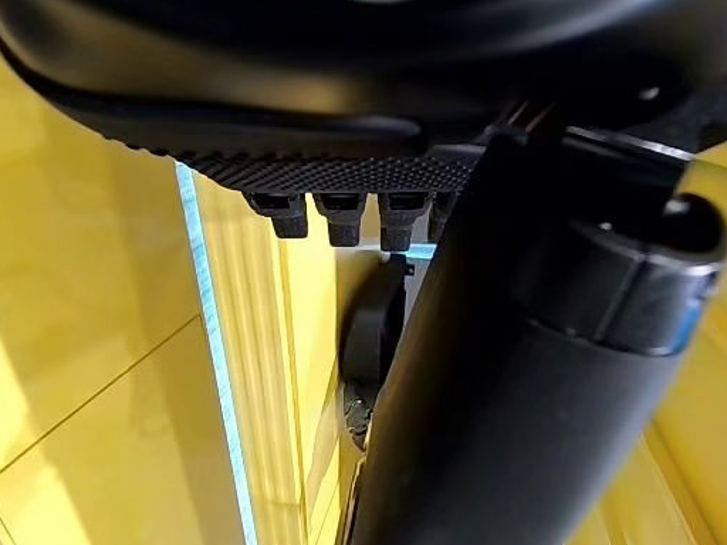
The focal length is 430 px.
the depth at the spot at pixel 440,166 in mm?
78 mm
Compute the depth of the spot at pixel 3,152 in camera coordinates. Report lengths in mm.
507 mm
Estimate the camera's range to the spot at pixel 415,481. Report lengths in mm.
79 mm
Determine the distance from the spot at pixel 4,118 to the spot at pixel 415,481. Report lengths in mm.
635 mm
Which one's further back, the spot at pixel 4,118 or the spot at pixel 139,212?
The spot at pixel 139,212
